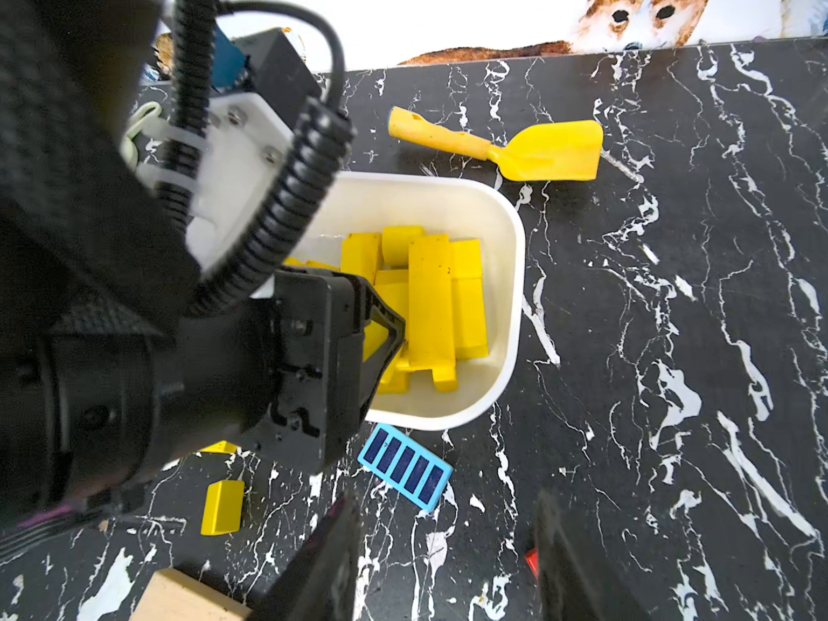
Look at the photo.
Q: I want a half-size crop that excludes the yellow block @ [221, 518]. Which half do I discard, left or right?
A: Left
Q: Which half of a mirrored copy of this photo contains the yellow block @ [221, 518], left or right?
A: Right
